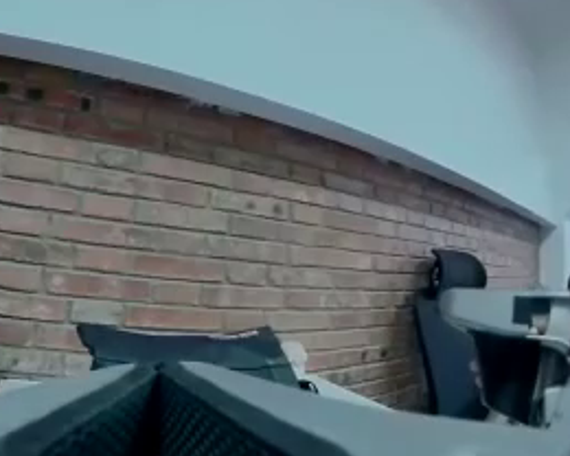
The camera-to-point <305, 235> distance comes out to 37.7 inches.
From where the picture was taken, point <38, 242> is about 20.9 inches away.
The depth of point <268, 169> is 35.2 inches.
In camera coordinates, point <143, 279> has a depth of 26.3 inches.
